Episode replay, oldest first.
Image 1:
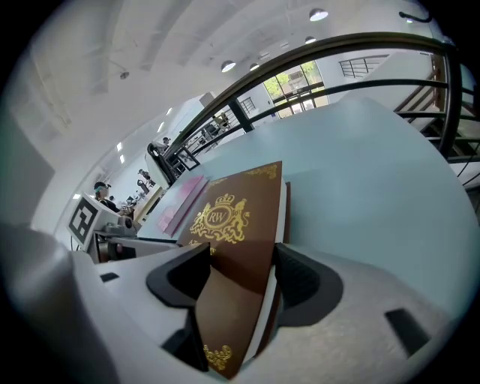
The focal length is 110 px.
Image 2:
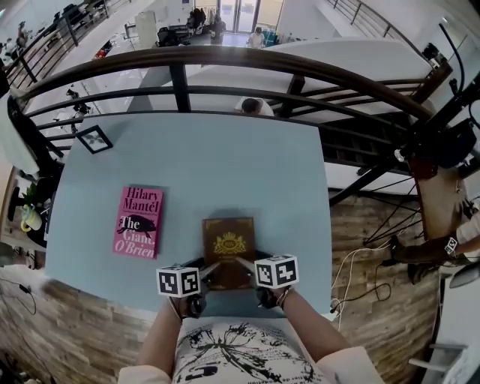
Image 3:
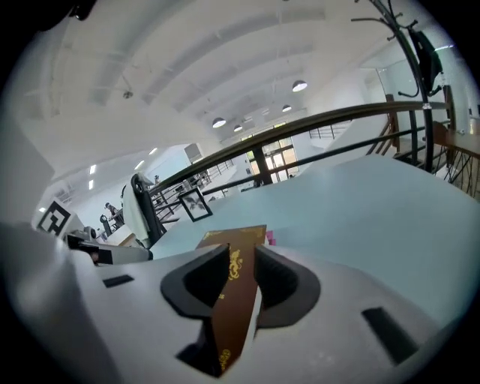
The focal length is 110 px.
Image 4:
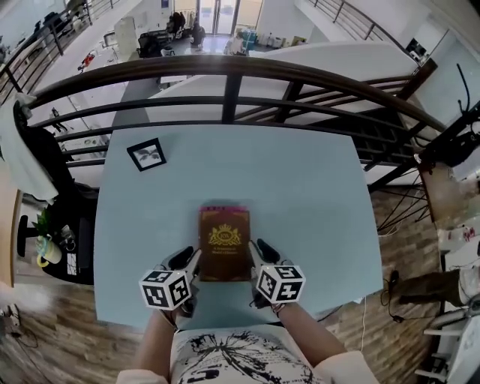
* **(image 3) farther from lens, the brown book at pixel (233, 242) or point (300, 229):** point (300, 229)
